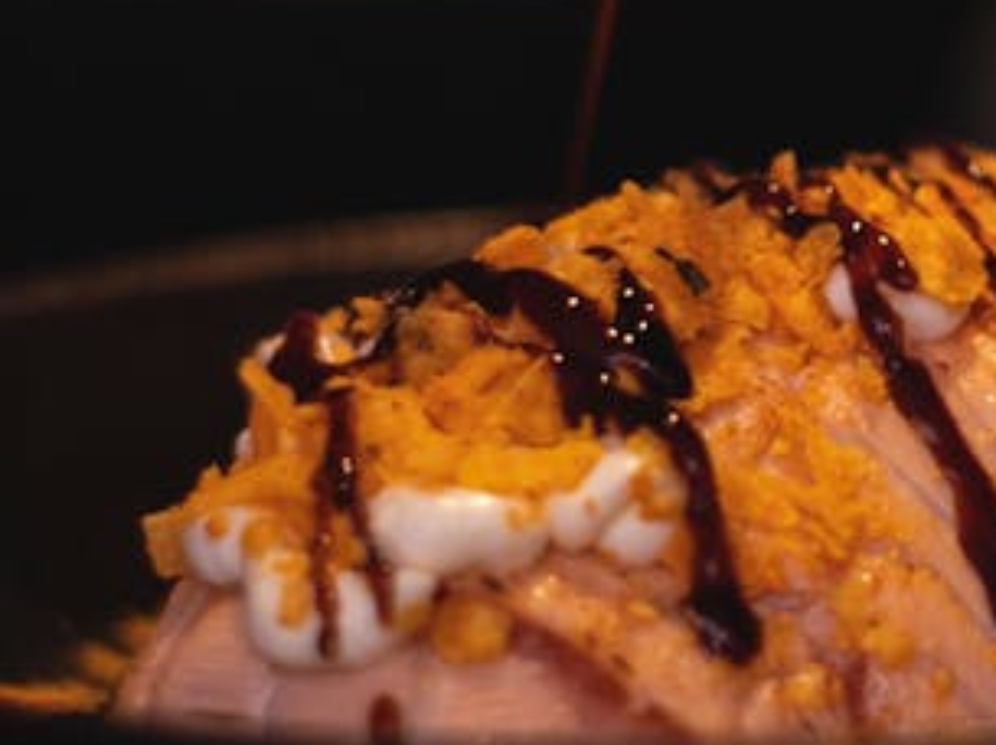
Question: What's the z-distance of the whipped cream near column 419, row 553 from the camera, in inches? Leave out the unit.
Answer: 17.0

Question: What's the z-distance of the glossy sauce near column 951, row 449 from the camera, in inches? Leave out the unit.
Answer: 17.9

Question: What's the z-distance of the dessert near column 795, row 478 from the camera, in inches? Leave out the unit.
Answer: 17.6

